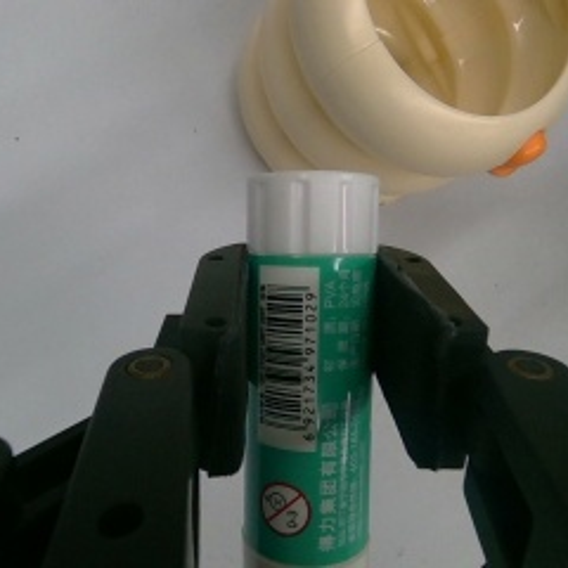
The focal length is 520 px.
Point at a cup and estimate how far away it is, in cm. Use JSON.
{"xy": [417, 88], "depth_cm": 14.4}
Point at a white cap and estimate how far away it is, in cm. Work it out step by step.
Pixel: (311, 211)
Edges: (312, 171), (312, 252)
Size in pixels = 252 − 171 = 81 px
Actual size ≈ 1.3 cm
Depth = focal length × actual size / size in pixels = 520 × 1.3 / 81 = 8.3 cm
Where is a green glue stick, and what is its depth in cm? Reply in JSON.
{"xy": [308, 356], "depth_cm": 8.3}
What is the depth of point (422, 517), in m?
0.256
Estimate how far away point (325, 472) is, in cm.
8.2
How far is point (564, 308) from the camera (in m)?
0.287
